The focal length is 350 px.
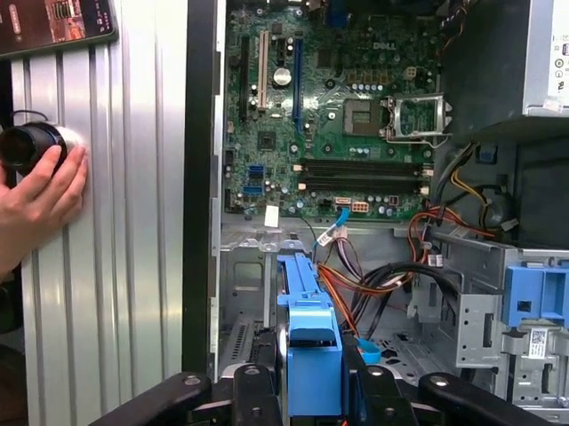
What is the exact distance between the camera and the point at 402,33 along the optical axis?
0.40 metres

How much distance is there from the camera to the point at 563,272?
0.27m

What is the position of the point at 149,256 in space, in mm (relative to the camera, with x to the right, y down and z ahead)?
(-169, 50, 441)

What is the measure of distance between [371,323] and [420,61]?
32.1cm

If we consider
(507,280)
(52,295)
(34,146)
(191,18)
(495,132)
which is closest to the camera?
(191,18)

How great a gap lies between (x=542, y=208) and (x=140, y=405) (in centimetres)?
43.3

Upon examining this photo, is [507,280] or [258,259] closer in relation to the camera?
[507,280]

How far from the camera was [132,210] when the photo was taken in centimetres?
43.7

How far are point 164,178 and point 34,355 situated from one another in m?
0.29

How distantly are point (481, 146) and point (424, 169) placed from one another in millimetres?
88

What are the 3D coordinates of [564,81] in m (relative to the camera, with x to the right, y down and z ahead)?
(0.218, -0.106, 0.270)

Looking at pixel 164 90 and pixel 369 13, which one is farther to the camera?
pixel 164 90

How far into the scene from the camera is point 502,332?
0.28 meters

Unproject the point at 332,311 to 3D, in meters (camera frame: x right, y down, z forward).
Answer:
(0.019, 0.037, 0.141)

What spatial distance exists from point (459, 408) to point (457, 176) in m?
0.38

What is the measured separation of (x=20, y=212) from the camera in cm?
38.0

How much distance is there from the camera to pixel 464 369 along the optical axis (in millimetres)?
299

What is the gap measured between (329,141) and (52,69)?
34.9cm

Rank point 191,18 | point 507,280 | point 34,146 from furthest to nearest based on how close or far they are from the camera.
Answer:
1. point 34,146
2. point 507,280
3. point 191,18

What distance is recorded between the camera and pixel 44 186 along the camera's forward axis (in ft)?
1.27

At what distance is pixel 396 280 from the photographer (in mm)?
389

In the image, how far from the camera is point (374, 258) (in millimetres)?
437

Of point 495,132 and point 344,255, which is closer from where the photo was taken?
point 495,132
